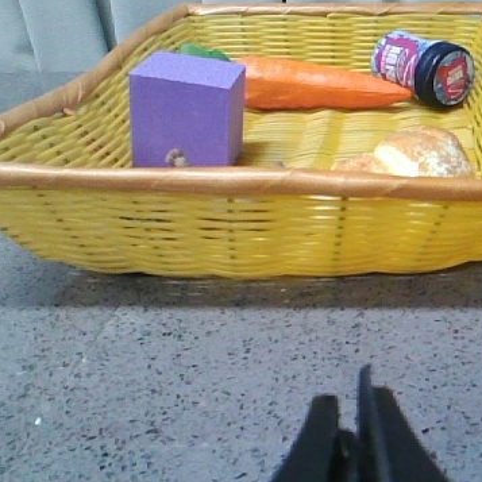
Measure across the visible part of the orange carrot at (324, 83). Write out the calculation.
Real span ≈ 3.3 cm
Endpoints: (324, 65), (324, 108)
Span in the image = 108 - 65 = 43 px
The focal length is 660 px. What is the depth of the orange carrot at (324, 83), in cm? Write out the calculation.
Distance from the camera = focal length × real span / span in the image = 660 × 3.3 / 43 = 50.7 cm
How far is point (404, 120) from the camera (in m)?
0.512
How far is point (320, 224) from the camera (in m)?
0.272
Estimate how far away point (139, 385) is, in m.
0.250
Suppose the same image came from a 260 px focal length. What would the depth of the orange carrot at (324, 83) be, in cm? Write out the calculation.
Distance from the camera = focal length × real span / span in the image = 260 × 3.3 / 43 = 20.0 cm
